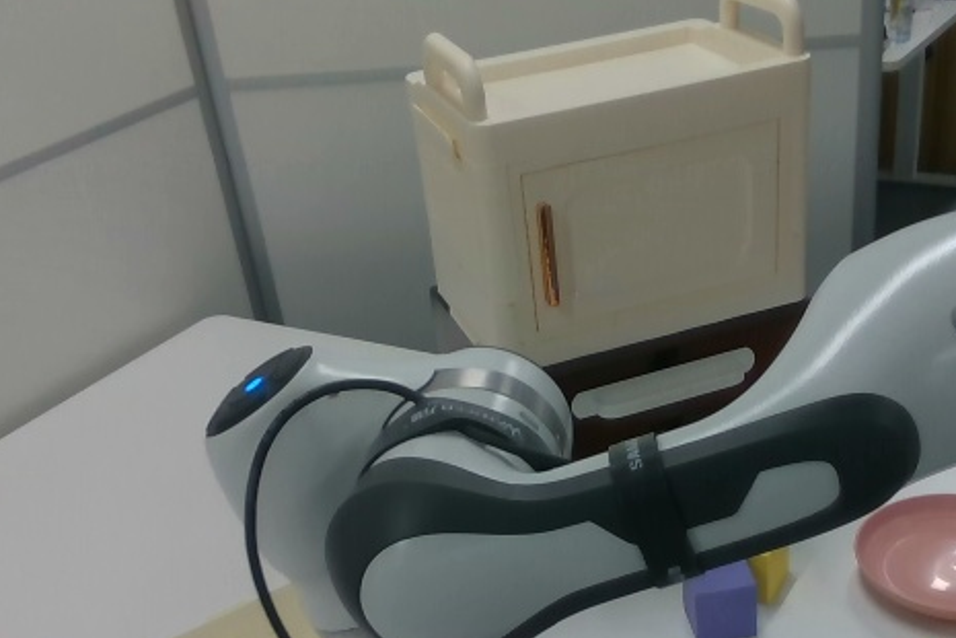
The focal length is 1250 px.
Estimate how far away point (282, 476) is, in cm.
60.9
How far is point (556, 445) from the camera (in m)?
0.607
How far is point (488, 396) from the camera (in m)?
0.592
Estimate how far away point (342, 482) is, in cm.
62.0
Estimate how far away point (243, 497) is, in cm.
62.1
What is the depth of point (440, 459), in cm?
54.2
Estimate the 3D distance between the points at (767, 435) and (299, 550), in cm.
25.3
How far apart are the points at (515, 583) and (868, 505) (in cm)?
15.3
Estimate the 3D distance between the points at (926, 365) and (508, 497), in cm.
18.1
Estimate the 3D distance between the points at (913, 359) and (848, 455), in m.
0.050
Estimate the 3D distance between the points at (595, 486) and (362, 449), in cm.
15.7
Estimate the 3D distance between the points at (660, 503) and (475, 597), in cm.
8.7
